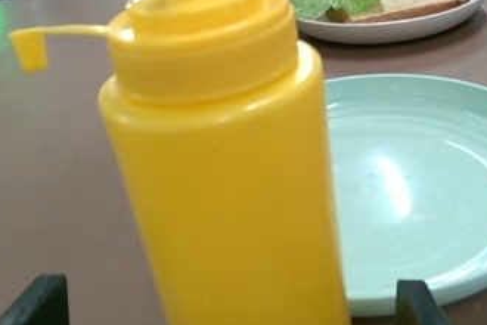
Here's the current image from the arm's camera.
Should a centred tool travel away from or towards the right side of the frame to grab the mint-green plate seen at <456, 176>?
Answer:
towards
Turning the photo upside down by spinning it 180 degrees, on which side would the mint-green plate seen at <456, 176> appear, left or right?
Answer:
left
